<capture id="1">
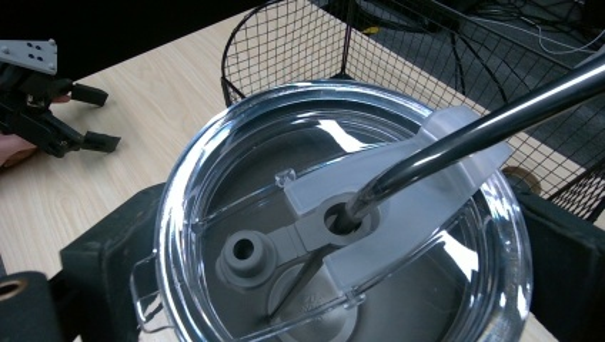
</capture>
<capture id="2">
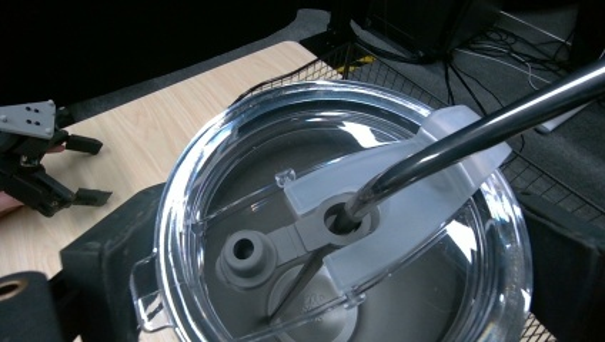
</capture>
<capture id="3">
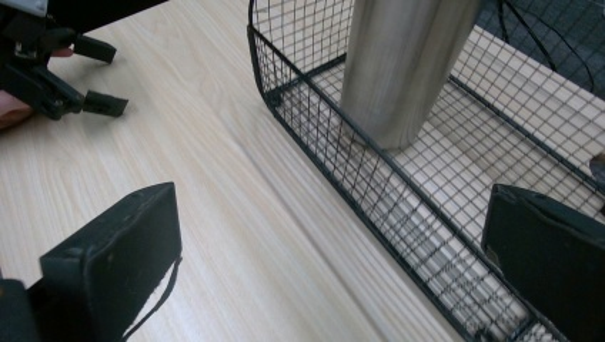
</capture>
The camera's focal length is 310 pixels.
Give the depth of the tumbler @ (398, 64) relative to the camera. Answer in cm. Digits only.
22.3
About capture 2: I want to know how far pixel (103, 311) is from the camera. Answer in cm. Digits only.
5.6
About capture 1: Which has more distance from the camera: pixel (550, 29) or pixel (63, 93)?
pixel (550, 29)
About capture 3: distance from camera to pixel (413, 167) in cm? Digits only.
30.9
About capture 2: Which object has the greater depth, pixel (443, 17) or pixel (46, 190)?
pixel (443, 17)
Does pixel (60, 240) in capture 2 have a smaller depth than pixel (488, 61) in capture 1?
yes
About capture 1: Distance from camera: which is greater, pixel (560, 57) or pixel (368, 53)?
pixel (560, 57)
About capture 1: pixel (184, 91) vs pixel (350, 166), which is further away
pixel (184, 91)
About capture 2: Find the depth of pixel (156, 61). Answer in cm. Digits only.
121.5
